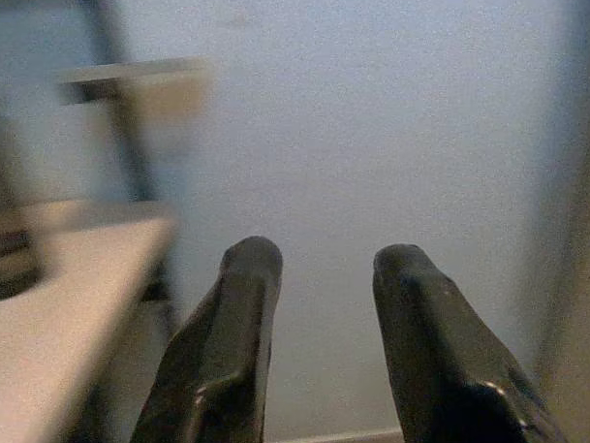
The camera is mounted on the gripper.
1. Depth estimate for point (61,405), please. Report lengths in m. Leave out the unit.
0.257
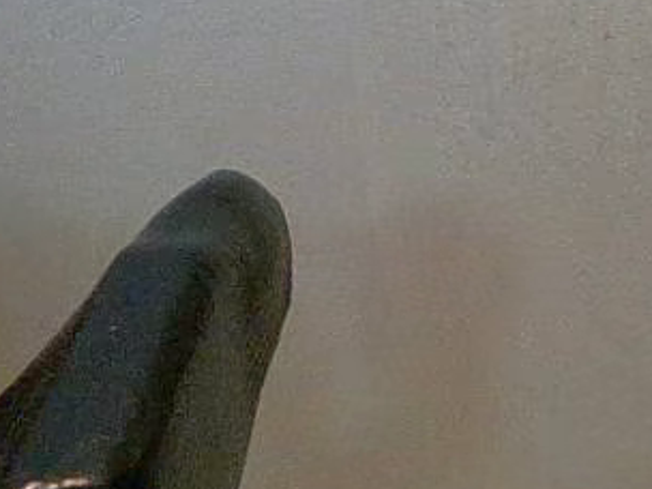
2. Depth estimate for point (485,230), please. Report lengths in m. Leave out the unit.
0.501
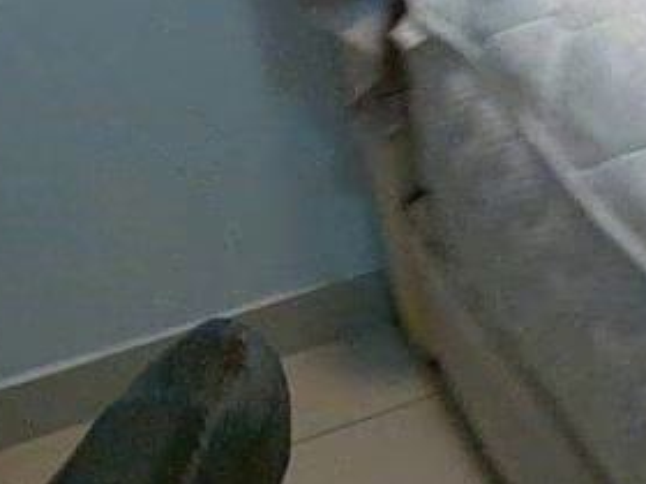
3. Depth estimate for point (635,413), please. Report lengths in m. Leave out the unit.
0.569
